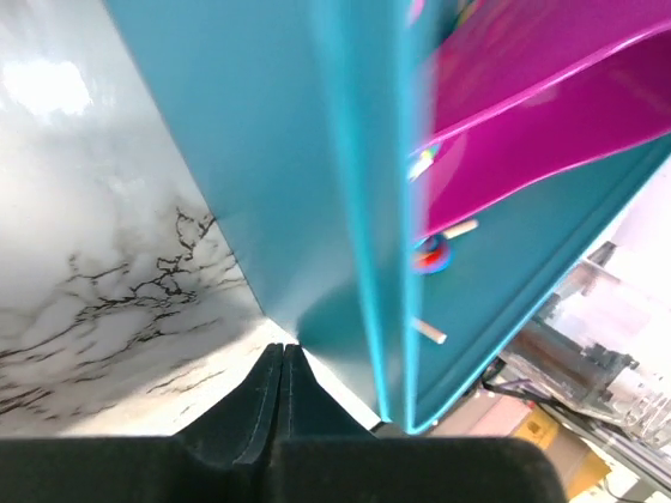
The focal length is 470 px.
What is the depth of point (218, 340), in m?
0.147
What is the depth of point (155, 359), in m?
0.130
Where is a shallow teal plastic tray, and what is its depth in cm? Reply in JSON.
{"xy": [529, 238], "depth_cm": 19.2}
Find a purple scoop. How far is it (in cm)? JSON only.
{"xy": [537, 125], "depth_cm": 14.1}
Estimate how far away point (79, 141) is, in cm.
8.1
